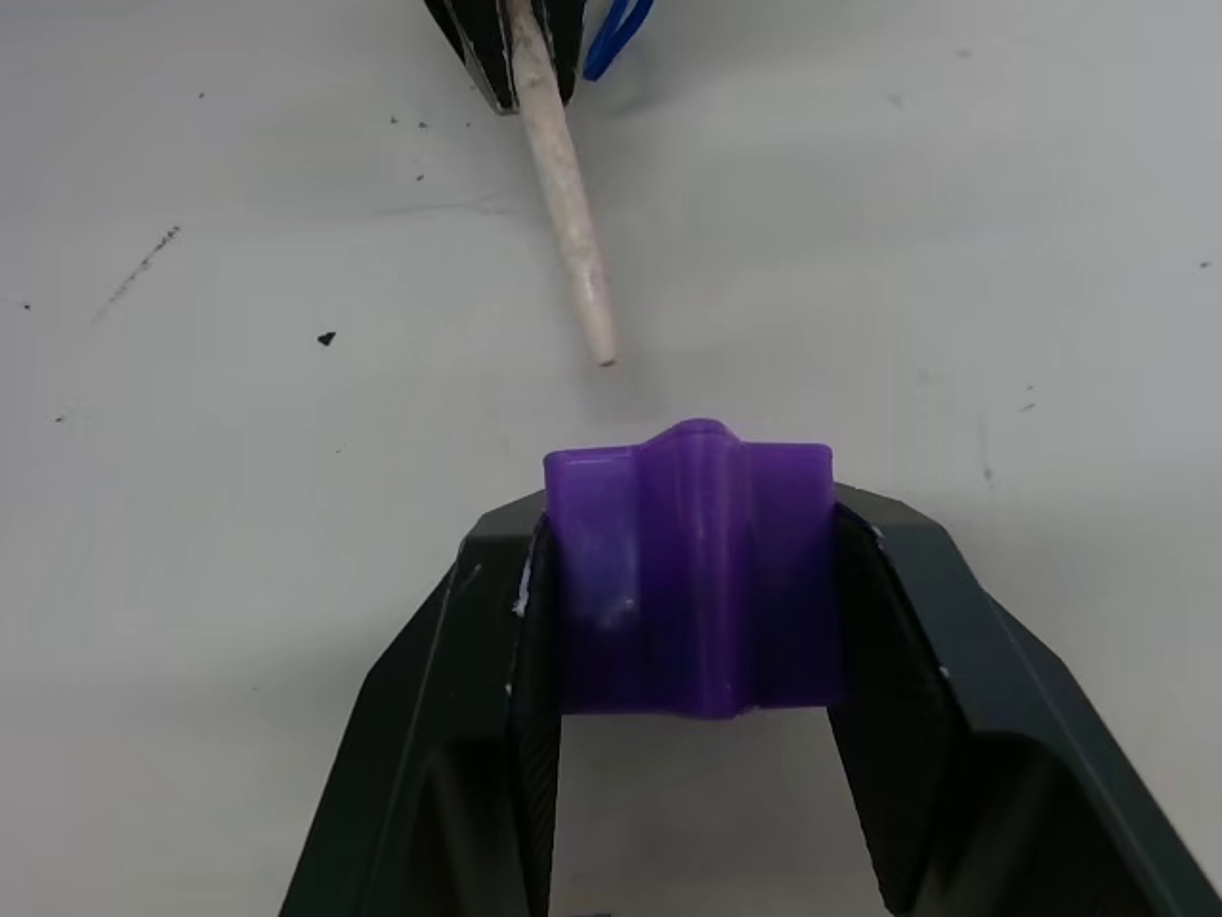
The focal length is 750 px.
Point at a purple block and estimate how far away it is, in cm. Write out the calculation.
Location: (694, 533)
Edges: (684, 423), (708, 716)
Size in the image = sqrt((708 - 684)^2 + (716 - 423)^2) = 294 px
Physical size: about 2.9 cm
Distance from the camera = focal length * physical size / size in the image = 750 * 2.9 / 294 = 7.4 cm
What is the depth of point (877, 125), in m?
0.128
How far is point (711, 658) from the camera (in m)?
0.072
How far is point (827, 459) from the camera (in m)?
0.082
